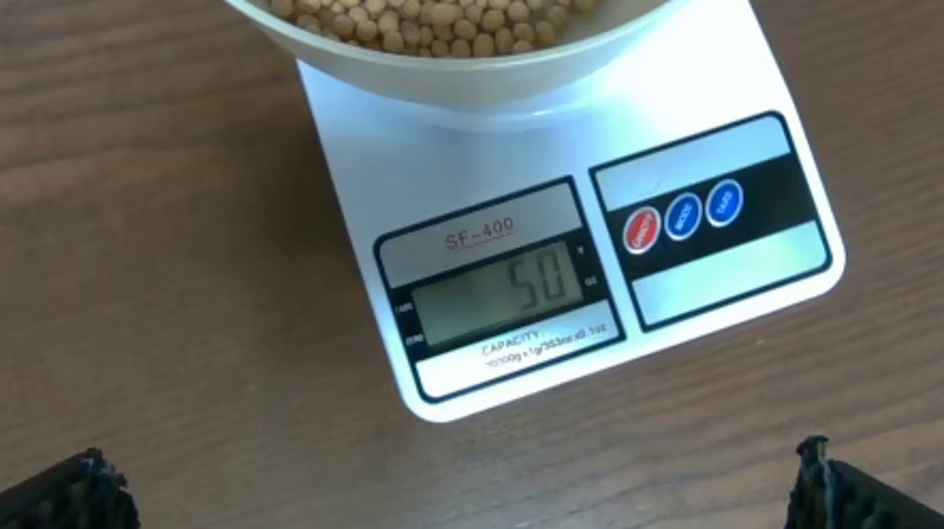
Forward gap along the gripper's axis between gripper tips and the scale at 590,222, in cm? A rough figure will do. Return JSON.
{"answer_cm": 13}
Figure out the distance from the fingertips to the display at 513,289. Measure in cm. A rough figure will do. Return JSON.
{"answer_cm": 13}
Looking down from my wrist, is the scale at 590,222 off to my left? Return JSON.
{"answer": false}
